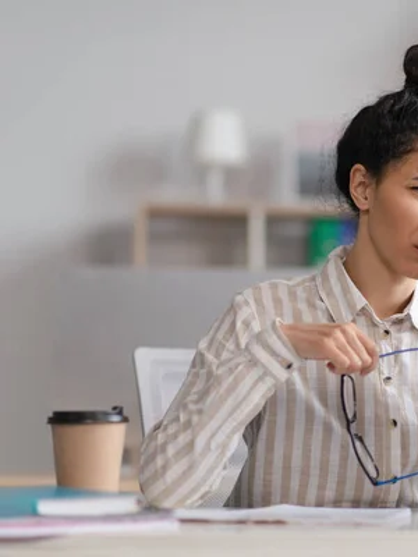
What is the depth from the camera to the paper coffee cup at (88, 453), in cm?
386.3
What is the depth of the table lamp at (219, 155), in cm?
589.5
